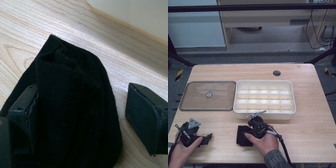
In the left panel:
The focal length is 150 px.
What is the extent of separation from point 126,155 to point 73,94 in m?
0.061

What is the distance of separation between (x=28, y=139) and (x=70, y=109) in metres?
0.025

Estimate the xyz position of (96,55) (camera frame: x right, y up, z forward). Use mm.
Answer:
(11, 24, 129)

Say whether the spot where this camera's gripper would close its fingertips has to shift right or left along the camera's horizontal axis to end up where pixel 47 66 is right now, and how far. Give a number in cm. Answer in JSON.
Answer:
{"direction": "left", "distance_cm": 2.0}

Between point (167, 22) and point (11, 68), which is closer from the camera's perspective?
point (167, 22)

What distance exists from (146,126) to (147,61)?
0.060 m

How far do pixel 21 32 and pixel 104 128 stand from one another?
12.4 centimetres

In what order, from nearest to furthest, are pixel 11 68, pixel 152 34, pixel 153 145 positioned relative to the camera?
1. pixel 153 145
2. pixel 152 34
3. pixel 11 68

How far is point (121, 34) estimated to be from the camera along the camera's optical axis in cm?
12.9

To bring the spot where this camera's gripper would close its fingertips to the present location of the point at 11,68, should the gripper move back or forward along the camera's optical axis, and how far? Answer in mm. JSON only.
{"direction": "forward", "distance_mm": 28}

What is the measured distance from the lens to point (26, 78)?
0.110 m

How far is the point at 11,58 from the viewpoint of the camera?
0.144m

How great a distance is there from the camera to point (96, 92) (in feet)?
0.285

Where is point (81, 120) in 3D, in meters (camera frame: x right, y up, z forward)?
(-0.001, -0.020, 0.084)

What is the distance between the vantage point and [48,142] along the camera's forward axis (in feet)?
0.272

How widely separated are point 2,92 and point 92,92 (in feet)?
0.315

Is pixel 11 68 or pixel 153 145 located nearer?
pixel 153 145

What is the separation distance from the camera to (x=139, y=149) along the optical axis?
10.7 centimetres

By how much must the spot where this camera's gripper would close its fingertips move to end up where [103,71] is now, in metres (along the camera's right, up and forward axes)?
(0.013, 0.016, 0.001)

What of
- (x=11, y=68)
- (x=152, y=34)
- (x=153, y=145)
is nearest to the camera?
(x=153, y=145)

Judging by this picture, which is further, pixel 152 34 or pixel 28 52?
pixel 28 52

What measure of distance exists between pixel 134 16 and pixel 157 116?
76 mm

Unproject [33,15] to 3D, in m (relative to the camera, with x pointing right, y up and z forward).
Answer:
(-0.051, 0.070, 0.152)

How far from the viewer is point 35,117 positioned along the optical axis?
7.8 cm

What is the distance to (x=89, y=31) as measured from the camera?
0.444 ft

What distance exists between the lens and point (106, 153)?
0.086 metres

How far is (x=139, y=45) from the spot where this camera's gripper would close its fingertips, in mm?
58
